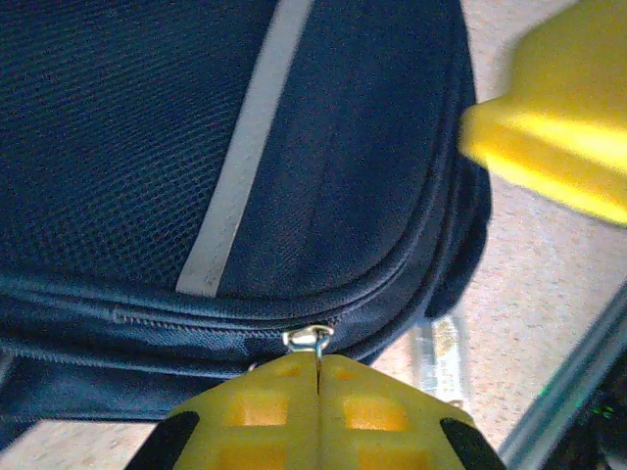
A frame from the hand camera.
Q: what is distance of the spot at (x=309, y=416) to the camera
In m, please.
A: 0.063 m
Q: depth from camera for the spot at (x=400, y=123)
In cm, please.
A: 13.5 cm
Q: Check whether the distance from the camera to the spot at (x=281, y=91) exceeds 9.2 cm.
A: Yes
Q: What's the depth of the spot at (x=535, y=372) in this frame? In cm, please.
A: 35.4 cm
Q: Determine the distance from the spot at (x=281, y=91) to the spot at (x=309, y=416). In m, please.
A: 0.100 m
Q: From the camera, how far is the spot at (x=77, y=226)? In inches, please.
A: 3.4 in
